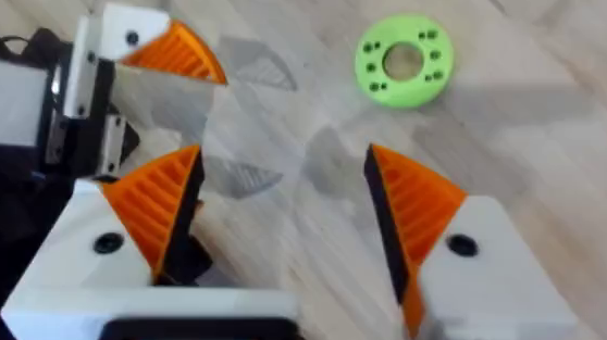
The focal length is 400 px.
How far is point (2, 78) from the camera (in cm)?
26.7
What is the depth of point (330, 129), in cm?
42.2
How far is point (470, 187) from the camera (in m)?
0.385
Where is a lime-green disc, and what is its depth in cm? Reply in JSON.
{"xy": [412, 29], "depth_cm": 36.9}
